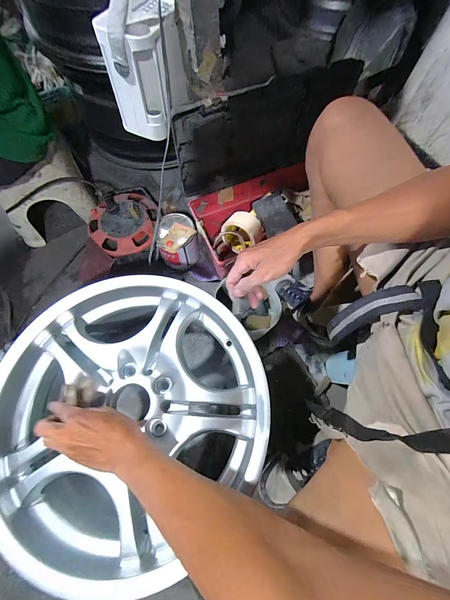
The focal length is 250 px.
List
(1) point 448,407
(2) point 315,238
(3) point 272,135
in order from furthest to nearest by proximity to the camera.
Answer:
(3) point 272,135
(2) point 315,238
(1) point 448,407

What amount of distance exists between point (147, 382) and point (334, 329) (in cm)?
34.8

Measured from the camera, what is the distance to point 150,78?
0.440 meters

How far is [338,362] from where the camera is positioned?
2.007ft

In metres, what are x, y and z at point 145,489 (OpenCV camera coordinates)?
(-0.080, 0.191, 0.256)

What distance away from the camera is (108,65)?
422mm

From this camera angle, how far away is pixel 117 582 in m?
0.331

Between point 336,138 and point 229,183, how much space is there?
313mm

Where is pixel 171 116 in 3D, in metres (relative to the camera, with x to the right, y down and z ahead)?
(-0.096, -0.328, 0.455)

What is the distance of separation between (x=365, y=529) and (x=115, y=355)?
0.416m

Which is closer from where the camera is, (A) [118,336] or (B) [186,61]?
(B) [186,61]

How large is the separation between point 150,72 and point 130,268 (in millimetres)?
412

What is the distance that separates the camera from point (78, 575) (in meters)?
0.334

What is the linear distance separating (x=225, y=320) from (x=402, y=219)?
306 mm

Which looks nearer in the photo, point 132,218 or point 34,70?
point 132,218

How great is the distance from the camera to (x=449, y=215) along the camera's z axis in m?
0.318

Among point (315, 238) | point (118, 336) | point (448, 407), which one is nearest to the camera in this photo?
point (448, 407)

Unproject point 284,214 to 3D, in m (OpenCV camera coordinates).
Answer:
(0.154, -0.219, 0.655)

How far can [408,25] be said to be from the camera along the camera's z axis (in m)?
0.745

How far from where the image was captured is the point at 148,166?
2.724 ft

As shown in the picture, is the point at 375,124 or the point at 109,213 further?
the point at 109,213

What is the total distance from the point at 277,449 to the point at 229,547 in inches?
15.79

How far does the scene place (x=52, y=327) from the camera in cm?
48.3
